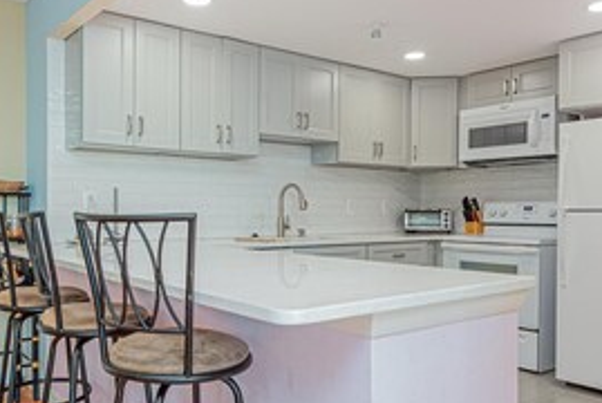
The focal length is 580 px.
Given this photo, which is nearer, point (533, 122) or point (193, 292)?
point (193, 292)

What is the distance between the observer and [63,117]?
3292mm

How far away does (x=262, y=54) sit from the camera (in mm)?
4100

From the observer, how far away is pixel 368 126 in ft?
15.7

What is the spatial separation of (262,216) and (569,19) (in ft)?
7.71

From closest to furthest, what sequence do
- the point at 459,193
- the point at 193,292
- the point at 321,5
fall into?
the point at 193,292, the point at 321,5, the point at 459,193

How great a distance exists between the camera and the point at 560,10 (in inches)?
136

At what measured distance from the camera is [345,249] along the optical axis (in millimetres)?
4281

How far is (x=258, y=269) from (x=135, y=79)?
2.03 m

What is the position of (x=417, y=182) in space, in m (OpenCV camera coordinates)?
(1.06, -0.17, 5.63)

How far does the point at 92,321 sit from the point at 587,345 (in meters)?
3.02

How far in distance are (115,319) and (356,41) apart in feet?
9.79

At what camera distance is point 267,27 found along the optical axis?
3.70m

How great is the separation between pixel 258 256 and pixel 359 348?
1087 mm

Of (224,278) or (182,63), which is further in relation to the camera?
(182,63)

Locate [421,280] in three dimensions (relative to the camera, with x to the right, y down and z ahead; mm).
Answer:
(318, 217, 1613)

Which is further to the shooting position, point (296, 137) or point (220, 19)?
point (296, 137)

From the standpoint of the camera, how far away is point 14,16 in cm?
347

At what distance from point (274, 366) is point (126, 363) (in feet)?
1.31

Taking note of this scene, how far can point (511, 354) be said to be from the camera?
5.64 feet

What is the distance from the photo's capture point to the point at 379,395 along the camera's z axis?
134cm

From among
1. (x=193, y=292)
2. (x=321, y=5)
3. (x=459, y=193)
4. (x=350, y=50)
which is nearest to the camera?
(x=193, y=292)

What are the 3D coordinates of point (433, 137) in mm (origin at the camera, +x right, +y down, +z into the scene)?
(1093, -539, 5102)
